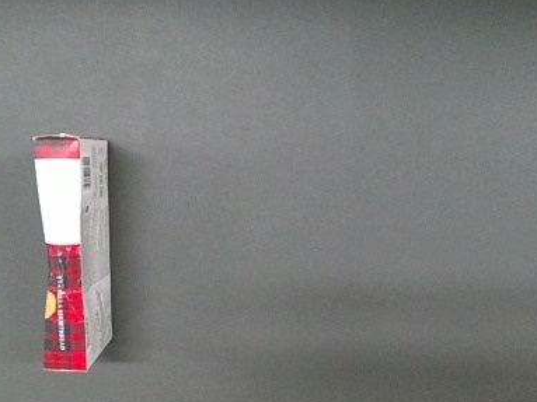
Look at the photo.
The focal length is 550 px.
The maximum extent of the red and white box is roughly 8.1 inches.
